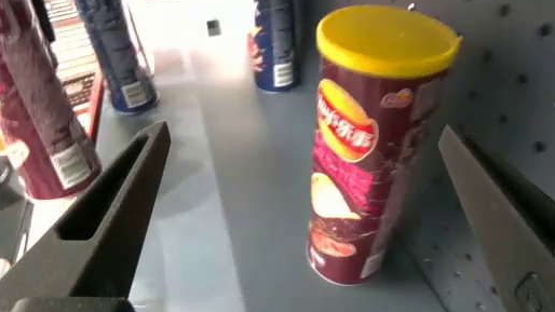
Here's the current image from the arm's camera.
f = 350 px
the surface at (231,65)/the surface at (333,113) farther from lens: the surface at (231,65)
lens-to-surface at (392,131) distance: 183 mm
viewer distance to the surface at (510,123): 219 mm
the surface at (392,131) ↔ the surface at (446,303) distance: 195 mm
